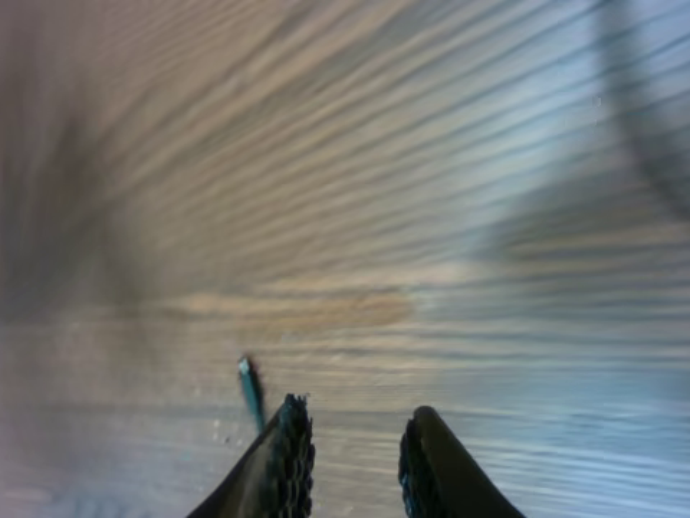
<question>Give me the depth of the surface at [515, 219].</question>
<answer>179 millimeters.</answer>
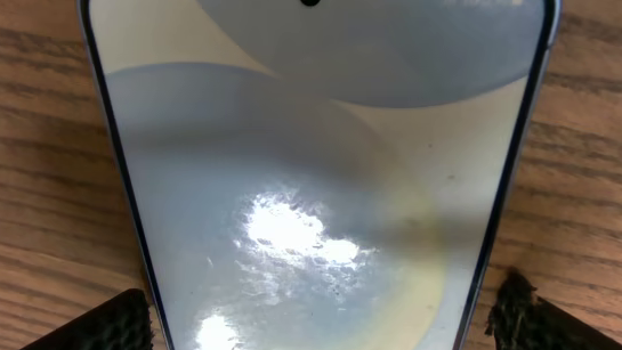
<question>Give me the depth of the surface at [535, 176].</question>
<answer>78 millimeters.</answer>
